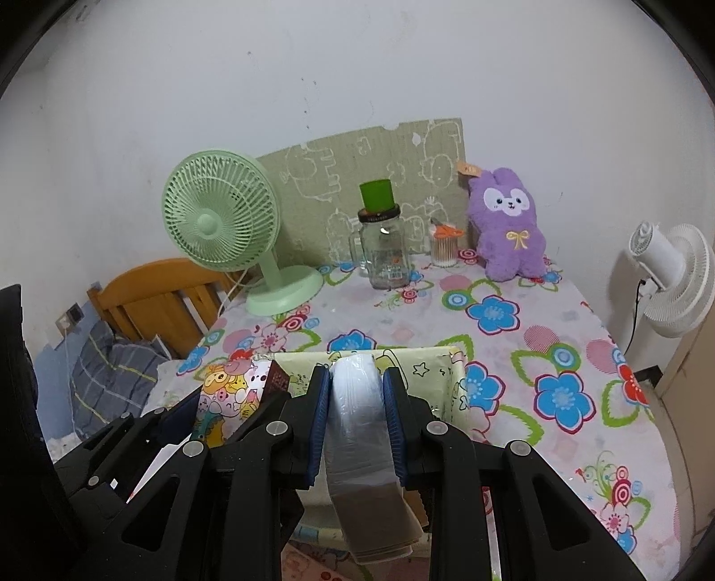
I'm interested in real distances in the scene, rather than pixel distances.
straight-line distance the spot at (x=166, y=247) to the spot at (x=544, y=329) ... 917 mm
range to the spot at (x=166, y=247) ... 663 mm
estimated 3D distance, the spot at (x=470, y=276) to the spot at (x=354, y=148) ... 333 mm
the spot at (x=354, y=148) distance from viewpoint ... 480 mm
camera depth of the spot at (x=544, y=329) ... 314 mm
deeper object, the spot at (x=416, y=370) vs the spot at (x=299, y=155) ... the spot at (x=299, y=155)
